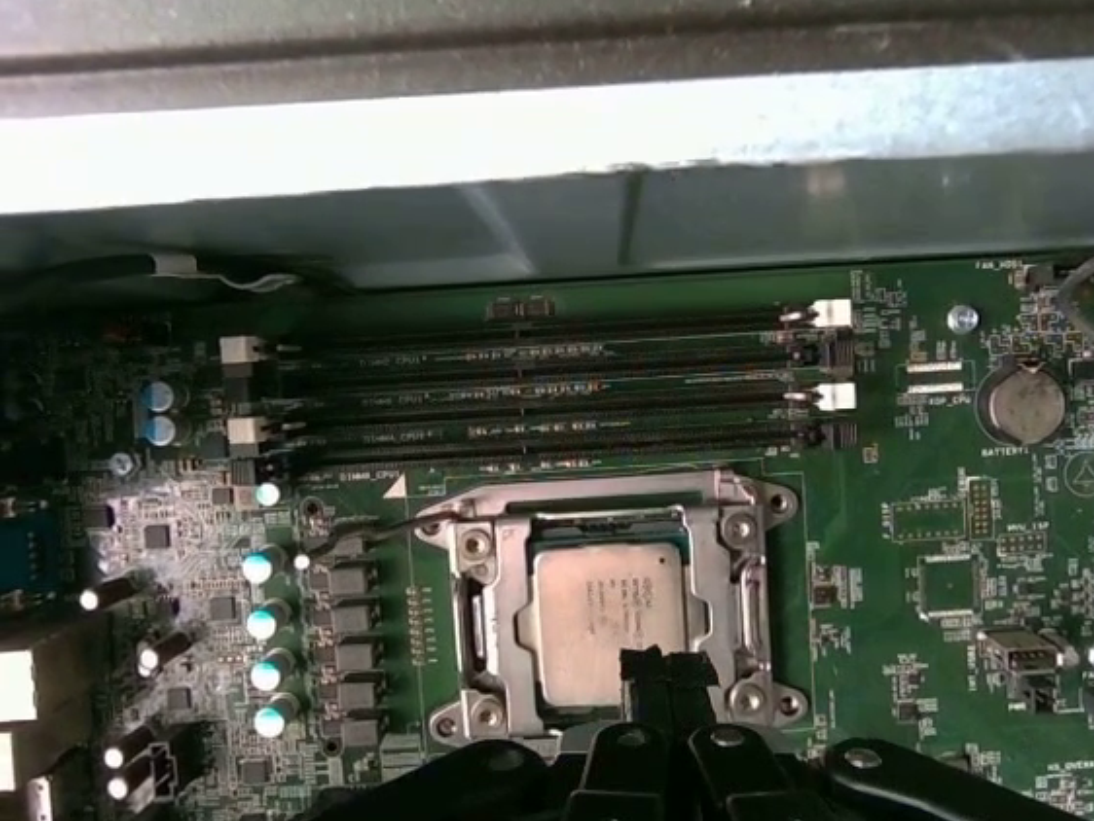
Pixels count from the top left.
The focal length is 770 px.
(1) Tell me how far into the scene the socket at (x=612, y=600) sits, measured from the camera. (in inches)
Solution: 7.9 inches.
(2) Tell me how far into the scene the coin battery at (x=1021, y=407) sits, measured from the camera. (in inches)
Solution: 7.9 inches.
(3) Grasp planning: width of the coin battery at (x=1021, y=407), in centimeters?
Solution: 2.3 centimeters.
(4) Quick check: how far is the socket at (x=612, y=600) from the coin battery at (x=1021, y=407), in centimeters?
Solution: 11.9 centimeters.
